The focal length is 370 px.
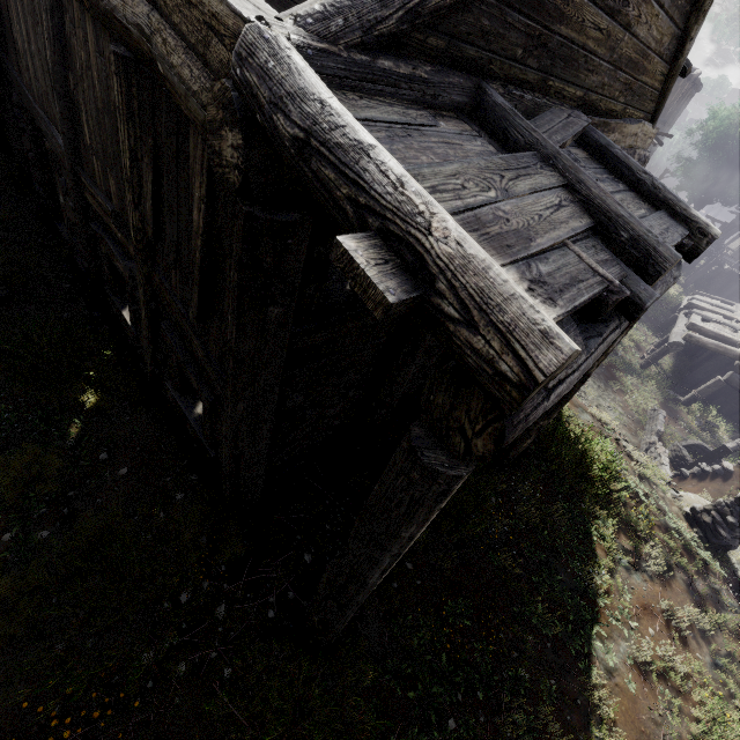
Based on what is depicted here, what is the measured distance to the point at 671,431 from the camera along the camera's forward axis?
579 inches

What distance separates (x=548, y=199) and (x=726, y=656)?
26.8 ft

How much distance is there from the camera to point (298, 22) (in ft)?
7.24

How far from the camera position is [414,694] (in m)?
4.51

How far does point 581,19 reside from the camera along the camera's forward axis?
365 centimetres

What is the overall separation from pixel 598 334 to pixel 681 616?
6.80 m

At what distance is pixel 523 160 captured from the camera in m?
2.96

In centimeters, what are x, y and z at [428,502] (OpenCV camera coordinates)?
(36, 82, 228)

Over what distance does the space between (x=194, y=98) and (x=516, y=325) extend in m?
2.69

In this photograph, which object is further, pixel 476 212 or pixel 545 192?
pixel 545 192

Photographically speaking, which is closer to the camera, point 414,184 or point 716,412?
point 414,184

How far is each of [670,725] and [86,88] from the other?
36.9 ft

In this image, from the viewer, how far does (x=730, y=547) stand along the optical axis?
24.8 feet

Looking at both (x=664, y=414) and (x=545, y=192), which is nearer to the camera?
(x=545, y=192)

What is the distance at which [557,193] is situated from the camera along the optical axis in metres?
2.91

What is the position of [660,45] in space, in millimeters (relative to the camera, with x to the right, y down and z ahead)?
(3960, -4417, 5039)

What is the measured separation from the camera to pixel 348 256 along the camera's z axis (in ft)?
5.41

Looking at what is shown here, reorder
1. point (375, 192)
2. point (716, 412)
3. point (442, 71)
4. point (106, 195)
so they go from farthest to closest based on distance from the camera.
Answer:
point (716, 412)
point (106, 195)
point (442, 71)
point (375, 192)

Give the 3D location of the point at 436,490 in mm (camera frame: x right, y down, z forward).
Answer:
(396, 719, 2201)

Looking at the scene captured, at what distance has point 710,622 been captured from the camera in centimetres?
639

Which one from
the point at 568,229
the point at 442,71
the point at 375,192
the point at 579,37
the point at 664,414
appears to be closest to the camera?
the point at 375,192

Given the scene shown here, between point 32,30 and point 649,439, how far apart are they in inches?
719

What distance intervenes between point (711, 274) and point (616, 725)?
42.7 metres
